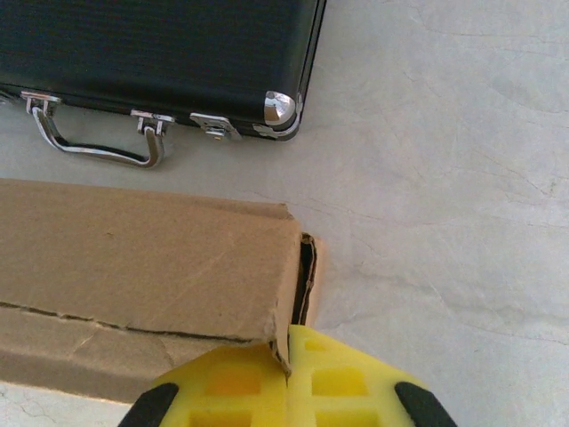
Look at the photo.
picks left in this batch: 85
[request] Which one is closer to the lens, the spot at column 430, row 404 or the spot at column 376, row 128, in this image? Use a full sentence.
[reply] Comparing the spot at column 430, row 404 and the spot at column 376, row 128, the smaller distance from the camera belongs to the spot at column 430, row 404.
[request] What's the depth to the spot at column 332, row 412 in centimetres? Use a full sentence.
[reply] The spot at column 332, row 412 appears at a camera distance of 5.5 cm.
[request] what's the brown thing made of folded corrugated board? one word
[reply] box
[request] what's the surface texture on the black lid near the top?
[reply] fine parallel ridges
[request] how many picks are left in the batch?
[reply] 85 picks
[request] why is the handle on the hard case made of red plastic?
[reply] It isn't red plastic, the handle is shiny silver metal.
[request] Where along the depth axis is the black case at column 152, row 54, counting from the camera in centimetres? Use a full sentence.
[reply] The distance between the lens and the black case at column 152, row 54 is 21.2 cm.
